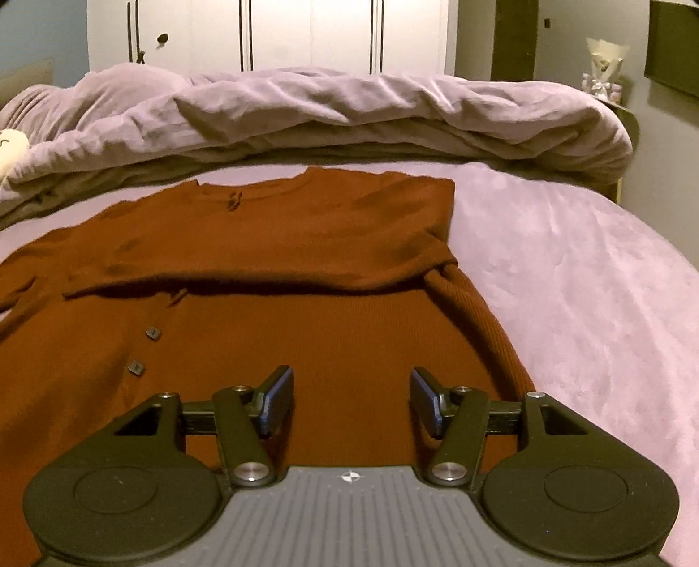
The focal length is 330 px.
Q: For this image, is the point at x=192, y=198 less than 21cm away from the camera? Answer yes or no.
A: no
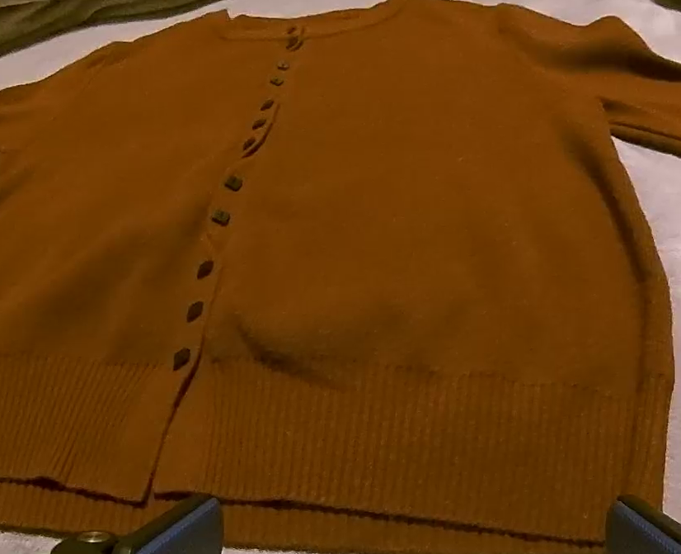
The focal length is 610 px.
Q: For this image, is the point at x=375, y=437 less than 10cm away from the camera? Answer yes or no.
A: no
